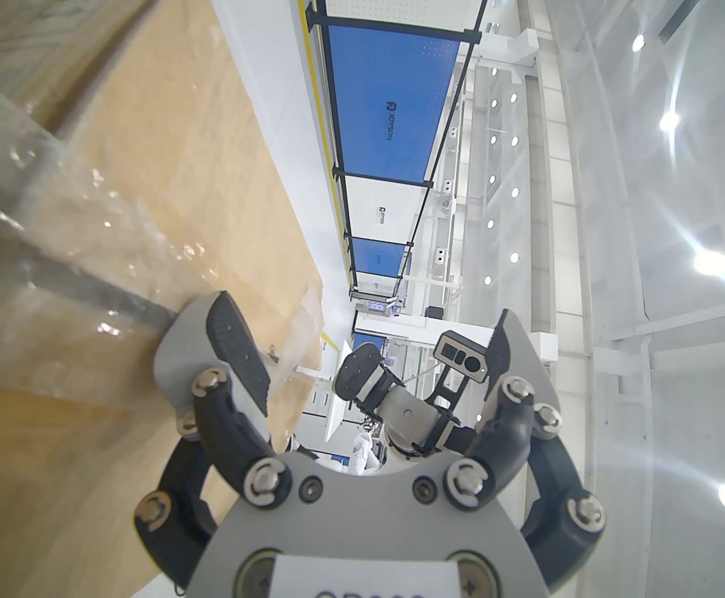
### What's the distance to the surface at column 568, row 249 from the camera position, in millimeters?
About 6844 millimeters

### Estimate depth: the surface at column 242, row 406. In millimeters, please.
About 80 millimeters

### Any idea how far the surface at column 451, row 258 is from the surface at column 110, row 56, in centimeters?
About 839.4 centimeters

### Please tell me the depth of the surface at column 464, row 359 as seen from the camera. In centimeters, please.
About 30.7 centimeters

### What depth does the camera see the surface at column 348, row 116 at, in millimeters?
About 2403 millimeters

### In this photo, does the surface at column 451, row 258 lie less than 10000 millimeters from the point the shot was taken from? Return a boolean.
True

